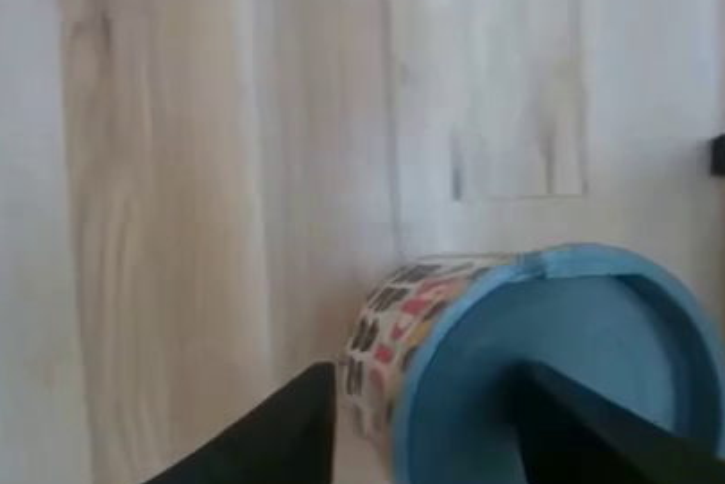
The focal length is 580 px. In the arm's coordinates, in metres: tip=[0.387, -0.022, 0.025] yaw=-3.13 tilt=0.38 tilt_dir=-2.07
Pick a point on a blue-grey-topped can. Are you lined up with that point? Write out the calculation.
Blue-grey-topped can: at (579, 307)
Spot straight below the gripper: (429, 391)
Gap right in the image ~ 0.026 m
Gap up in the image ~ 0.017 m
Image right, in the arm's axes = (cos(yaw), sin(yaw)) = (cos(-3.13), sin(-3.13)) = (-1.000, -0.012)
Image up, in the arm's axes = (-sin(yaw), cos(yaw)) = (0.012, -1.000)
Move = gap right * image right + gap up * image up = 0.026 * (-1.000, -0.012) + 0.017 * (0.012, -1.000) = (-0.026, -0.017) m
Target = tip + move = (0.387, -0.022) + (-0.026, -0.017) = (0.361, -0.039) m
Distance to move = sqrt((-0.026)**2 + (-0.017)**2) = 0.031 m
Lined up (within 0.02 m)? 0.031 >= 0.02, so no
